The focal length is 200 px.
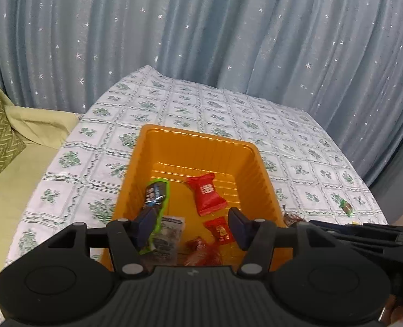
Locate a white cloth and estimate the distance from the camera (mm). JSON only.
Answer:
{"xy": [170, 104], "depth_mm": 565}

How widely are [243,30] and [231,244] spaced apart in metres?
0.73

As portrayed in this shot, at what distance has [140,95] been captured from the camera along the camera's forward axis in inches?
22.48

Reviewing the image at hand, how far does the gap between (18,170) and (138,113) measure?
0.66 meters

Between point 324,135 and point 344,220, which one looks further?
point 324,135

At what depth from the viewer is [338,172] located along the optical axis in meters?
0.52

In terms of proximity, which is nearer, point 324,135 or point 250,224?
point 250,224

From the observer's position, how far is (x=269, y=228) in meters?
0.10

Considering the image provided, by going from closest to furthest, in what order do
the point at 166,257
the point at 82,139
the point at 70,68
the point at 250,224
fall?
the point at 250,224, the point at 166,257, the point at 82,139, the point at 70,68

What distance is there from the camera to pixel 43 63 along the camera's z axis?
2.185ft

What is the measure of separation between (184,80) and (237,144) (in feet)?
1.65

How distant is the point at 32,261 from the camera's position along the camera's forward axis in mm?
48

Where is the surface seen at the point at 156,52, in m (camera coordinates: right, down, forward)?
(-0.176, -0.447, 0.711)

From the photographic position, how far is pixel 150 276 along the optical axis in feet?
0.18

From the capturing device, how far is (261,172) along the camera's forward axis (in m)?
0.33

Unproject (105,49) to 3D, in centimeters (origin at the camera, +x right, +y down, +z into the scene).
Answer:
(-39.6, -47.8, 67.8)

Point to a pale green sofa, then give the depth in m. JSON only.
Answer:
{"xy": [21, 180], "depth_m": 0.581}

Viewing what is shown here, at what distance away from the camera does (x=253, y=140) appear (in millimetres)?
517

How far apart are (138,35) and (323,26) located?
31.10 inches
